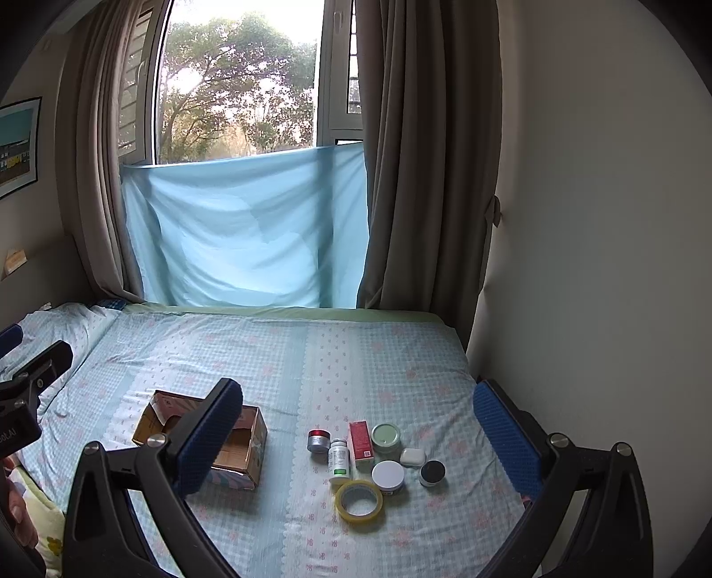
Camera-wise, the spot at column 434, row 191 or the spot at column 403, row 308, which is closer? The spot at column 434, row 191, I think.
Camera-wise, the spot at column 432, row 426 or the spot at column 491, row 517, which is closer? The spot at column 491, row 517, I think.
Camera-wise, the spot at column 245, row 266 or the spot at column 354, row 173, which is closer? The spot at column 354, row 173, I think.
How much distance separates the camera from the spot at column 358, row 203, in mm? Its depth is about 1092 millimeters.
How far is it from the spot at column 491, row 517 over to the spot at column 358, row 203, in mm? About 1157 millimeters apart.
